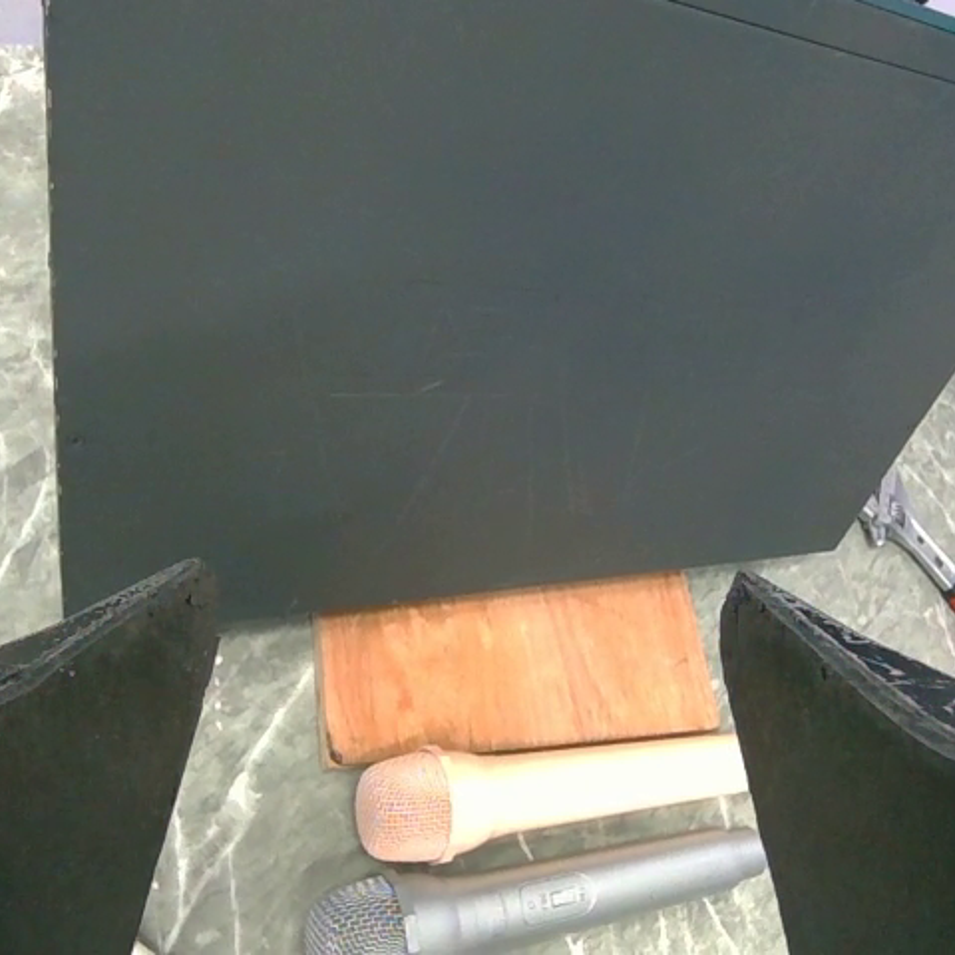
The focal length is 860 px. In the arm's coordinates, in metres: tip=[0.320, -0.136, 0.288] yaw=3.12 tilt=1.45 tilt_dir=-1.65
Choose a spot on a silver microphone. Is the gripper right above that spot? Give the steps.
Silver microphone: pixel (538, 906)
Spot straight below the gripper: (228, 832)
Gap right in the image: about 0.132 m
Gap up in the image: about -0.024 m
Image right, in the arm's axes = (cos(yaw), sin(yaw)) = (cos(3.12), sin(3.12)) = (-1.000, 0.022)
Image up, in the arm's axes = (-sin(yaw), cos(yaw)) = (-0.022, -1.000)
Move = gap right * image right + gap up * image up = 0.132 * (-1.000, 0.022) + (-0.024) * (-0.022, -1.000) = (-0.131, 0.027) m
Target = tip + move = (0.320, -0.136) + (-0.131, 0.027) = (0.189, -0.109) m
Distance to move = sqrt((-0.131)^2 + 0.027^2) = 0.134 m
Lined up (within 0.02 m)? 0.134 >= 0.02, so no
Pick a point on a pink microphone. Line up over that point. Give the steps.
Pink microphone: pixel (538, 786)
Spot straight below the gripper: (228, 832)
Gap right in the image: about 0.128 m
Gap up in the image: about 0.025 m
Image right, in the arm's axes = (cos(yaw), sin(yaw)) = (cos(3.12), sin(3.12)) = (-1.000, 0.022)
Image up, in the arm's axes = (-sin(yaw), cos(yaw)) = (-0.022, -1.000)
Move = gap right * image right + gap up * image up = 0.128 * (-1.000, 0.022) + 0.025 * (-0.022, -1.000) = (-0.129, -0.022) m
Target = tip + move = (0.320, -0.136) + (-0.129, -0.022) = (0.191, -0.158) m
Distance to move = sqrt((-0.129)^2 + (-0.022)^2) = 0.131 m
Lined up already (within 0.02 m)? 0.131 >= 0.02, so no
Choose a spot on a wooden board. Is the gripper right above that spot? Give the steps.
Wooden board: pixel (518, 667)
Spot straight below the gripper: (228, 832)
Gap right in the image: about 0.128 m
Gap up in the image: about 0.088 m
Image right, in the arm's axes = (cos(yaw), sin(yaw)) = (cos(3.12), sin(3.12)) = (-1.000, 0.022)
Image up, in the arm's axes = (-sin(yaw), cos(yaw)) = (-0.022, -1.000)
Move = gap right * image right + gap up * image up = 0.128 * (-1.000, 0.022) + 0.088 * (-0.022, -1.000) = (-0.130, -0.085) m
Target = tip + move = (0.320, -0.136) + (-0.130, -0.085) = (0.190, -0.221) m
Distance to move = sqrt((-0.130)^2 + (-0.085)^2) = 0.155 m
Lined up (within 0.02 m)? 0.155 >= 0.02, so no
